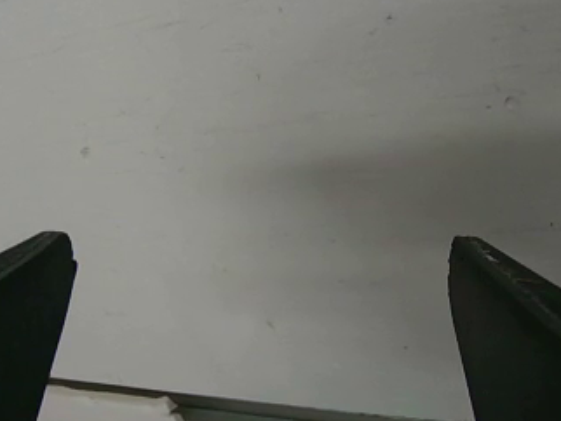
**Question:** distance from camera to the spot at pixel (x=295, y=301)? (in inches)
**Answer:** 10.9 inches

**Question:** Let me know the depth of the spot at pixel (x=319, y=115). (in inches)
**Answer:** 8.9 inches

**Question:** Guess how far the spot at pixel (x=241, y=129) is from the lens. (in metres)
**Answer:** 0.243 metres

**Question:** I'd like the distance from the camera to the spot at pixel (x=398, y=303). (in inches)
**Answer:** 10.1 inches

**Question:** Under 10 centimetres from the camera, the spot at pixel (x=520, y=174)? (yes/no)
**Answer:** no

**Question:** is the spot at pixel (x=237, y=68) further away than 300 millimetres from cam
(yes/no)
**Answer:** no

